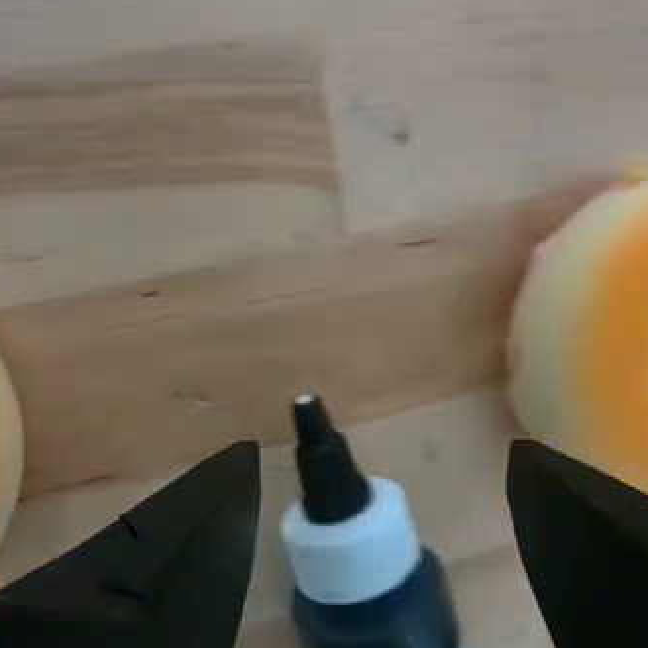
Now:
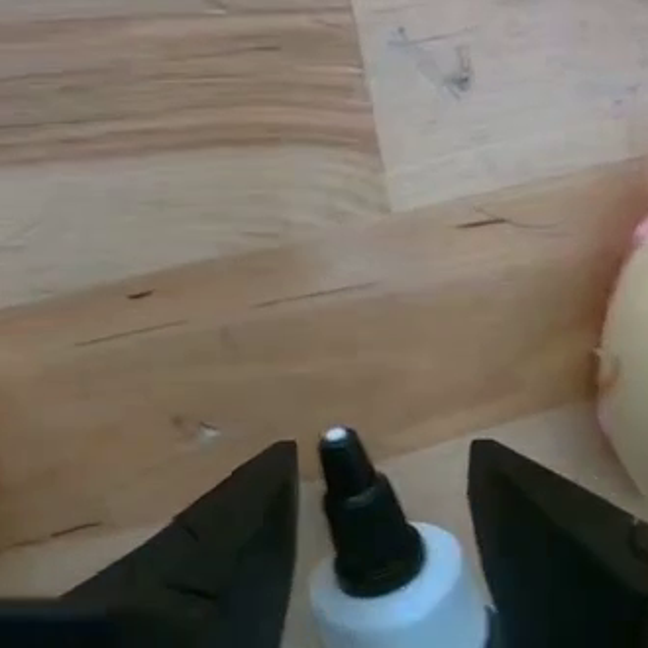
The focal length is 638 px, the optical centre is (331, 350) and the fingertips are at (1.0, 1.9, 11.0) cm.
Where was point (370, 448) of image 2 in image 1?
[332, 414]
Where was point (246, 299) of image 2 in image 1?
[232, 298]
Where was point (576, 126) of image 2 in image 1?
[486, 173]
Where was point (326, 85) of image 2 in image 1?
[300, 137]
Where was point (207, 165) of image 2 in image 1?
[208, 194]
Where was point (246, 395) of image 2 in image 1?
[233, 373]
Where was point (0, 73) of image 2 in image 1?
[55, 120]
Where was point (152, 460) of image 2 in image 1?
[158, 425]
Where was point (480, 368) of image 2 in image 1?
[417, 354]
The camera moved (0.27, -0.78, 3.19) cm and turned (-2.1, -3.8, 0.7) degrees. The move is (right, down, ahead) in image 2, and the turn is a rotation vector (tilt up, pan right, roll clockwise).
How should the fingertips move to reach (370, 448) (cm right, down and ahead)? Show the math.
In image 1: (332, 414)
Lens distortion: small
Without the rotation = (332, 414) rotated by (2.1, 3.8, -0.7) degrees = (375, 390)
Disparity in y = 390 - 448 = -58 px
Pixels from centre = 390 - 350 = 40 px
Depth = (focal length * move down - pixels from centre * move ahead) / disparity = (638 * (-0.78) - 40 * 3.19) / (-58) = (-497.64 - 127.6) / (-58) = -625.24 / (-58) = 10.8 cm
Right of the camera = (x - centre x) * depth / focal length = (370 - 331) * 10.8 / 638 = 0.7 cm
Down from the camera = (y - centre y) * depth / focal length = (448 - 350) * 10.8 / 638 = 1.7 cm
Offset = (right, down, depth) - fingertips = (0.7, 1.7, 10.8) - (1.0, 1.9, 11.0) = (-0.3, -0.2, -0.2) cm
If I closed now, would that point be between the fingertips? yes
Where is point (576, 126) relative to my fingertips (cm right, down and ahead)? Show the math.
In image 1: (486, 173)
Lens distortion: small
Without the rotation = (486, 173) rotated by (2.1, 3.8, -0.7) degrees = (531, 142)
Disparity in x = 531 - 576 = -45 px
Pixels from centre = 531 - 331 = 200 px
Depth = (focal length * move right - pixels from centre * move ahead) / disparity = (638 * 0.27 - 200 * 3.19) / (-45) = (172.26 - 638) / (-45) = -465.74 / (-45) = 10.3 cm
Right of the camera = (x - centre x) * depth / focal length = (576 - 331) * 10.3 / 638 = 4.0 cm
Down from the camera = (y - centre y) * depth / focal length = (126 - 350) * 10.3 / 638 = -3.6 cm
Offset = (right, down, depth) - fingertips = (4.0, -3.6, 10.3) - (1.0, 1.9, 11.0) = (3.0, -5.5, -0.7) cm
If I closed now, would that point be between the fingertips? no
